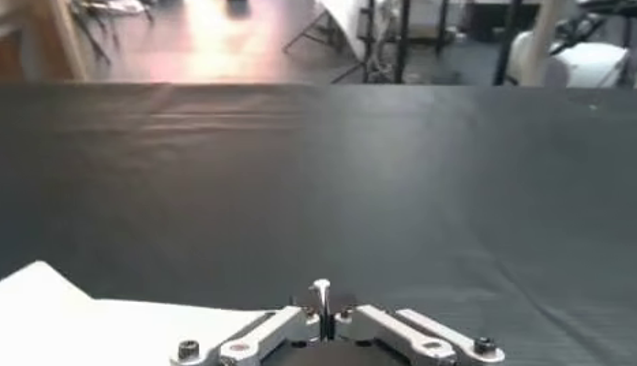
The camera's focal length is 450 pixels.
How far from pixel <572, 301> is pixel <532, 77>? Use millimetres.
1469 mm
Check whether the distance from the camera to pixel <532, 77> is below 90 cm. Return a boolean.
False
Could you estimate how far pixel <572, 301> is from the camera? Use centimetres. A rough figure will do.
24 cm
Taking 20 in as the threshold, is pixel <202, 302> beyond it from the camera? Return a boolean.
False
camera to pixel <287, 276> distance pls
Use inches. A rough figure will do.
10 in
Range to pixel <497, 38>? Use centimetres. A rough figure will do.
342 cm
